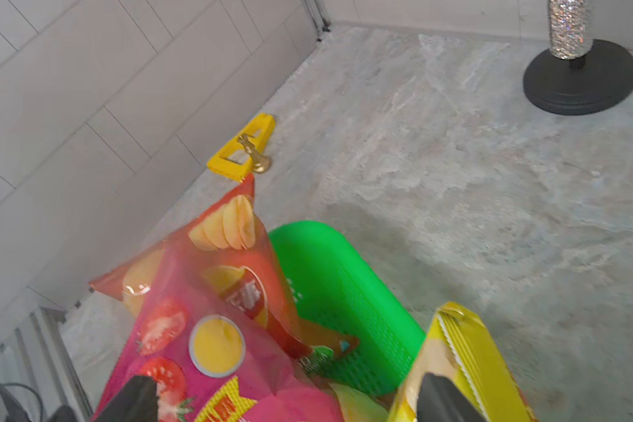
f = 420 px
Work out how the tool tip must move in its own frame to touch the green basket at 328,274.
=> right 4.0 cm / down 21.2 cm / forward 27.4 cm
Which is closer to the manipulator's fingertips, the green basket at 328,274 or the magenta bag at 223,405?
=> the magenta bag
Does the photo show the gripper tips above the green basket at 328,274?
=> no
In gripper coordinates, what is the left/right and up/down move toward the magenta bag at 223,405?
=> left 4.4 cm / down 18.2 cm
